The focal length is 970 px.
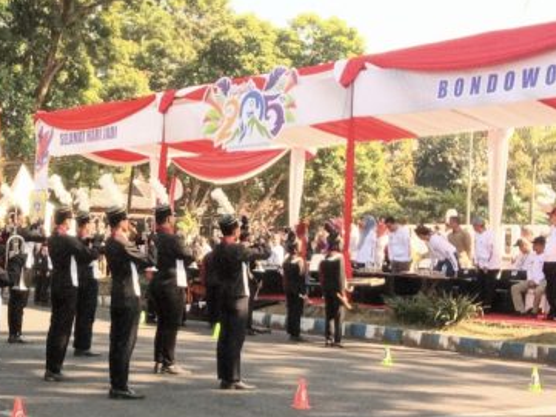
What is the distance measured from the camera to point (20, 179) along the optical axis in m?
17.1

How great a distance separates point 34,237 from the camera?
12.5 metres

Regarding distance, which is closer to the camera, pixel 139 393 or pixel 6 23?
pixel 139 393

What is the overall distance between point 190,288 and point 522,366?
6.47 metres

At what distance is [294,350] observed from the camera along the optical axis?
13271 mm

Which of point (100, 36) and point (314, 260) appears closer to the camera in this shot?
point (314, 260)

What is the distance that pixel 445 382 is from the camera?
10.7 m

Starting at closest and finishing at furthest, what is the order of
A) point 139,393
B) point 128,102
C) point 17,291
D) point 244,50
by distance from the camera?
1. point 139,393
2. point 17,291
3. point 128,102
4. point 244,50

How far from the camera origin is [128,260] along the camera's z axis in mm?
9447

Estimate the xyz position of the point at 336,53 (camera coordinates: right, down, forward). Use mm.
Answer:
(2202, -5889, 37018)

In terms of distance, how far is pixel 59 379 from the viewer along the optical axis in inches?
380

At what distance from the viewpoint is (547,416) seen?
8.72 metres

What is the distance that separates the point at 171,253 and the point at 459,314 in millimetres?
6551

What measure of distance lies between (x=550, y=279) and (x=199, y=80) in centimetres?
2250

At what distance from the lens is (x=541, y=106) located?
16.1 meters

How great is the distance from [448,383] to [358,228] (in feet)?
38.6

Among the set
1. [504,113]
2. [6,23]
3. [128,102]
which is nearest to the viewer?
[504,113]

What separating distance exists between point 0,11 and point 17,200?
14.0 metres

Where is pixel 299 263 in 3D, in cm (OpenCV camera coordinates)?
(32, 84, 1474)

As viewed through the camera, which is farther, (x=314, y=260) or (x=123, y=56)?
(x=123, y=56)

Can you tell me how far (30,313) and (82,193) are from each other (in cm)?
595

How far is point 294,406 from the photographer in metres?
8.56

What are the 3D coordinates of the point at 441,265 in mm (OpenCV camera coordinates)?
(2998, 1050, 18211)
